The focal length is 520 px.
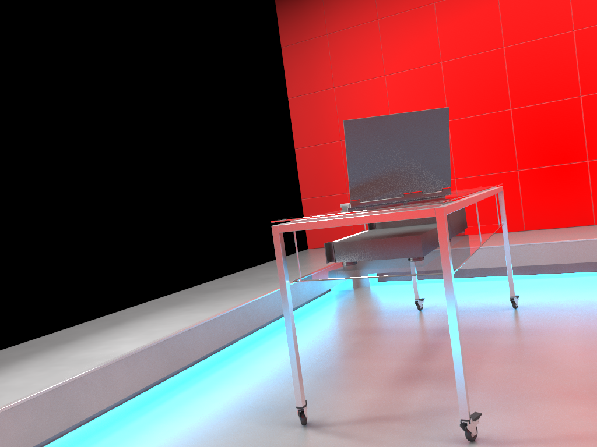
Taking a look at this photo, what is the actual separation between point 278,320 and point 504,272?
1.71 meters

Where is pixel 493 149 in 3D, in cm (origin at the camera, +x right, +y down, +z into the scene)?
(161, -61, 428)

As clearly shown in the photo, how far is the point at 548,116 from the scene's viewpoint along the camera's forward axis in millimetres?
4069

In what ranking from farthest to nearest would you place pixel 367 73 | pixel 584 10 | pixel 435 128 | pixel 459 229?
pixel 367 73 > pixel 584 10 > pixel 459 229 > pixel 435 128

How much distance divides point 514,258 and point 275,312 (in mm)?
1740

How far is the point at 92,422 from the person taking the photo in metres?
2.00

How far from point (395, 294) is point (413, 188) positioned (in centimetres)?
204

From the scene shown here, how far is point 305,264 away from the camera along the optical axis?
156 inches

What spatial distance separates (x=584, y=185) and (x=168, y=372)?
3.45 metres

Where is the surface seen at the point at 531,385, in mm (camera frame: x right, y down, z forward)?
(813, 564, 1801)

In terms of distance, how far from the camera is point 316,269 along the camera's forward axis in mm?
3594

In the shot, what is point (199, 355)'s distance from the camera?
232 centimetres

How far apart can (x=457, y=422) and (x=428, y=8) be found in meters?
3.77

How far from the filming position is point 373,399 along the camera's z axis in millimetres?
1857

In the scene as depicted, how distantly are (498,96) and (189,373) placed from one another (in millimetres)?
3291

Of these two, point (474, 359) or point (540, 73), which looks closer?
point (474, 359)

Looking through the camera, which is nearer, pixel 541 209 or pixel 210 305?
pixel 210 305

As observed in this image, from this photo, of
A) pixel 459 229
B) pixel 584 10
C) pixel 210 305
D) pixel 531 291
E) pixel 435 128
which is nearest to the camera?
pixel 435 128

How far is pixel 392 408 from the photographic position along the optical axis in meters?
1.76

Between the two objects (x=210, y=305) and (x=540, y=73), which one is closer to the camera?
(x=210, y=305)

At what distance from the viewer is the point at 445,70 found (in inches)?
173

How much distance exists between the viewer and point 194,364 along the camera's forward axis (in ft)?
8.47

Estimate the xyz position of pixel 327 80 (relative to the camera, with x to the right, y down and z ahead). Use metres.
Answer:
(0.27, -1.36, 4.88)
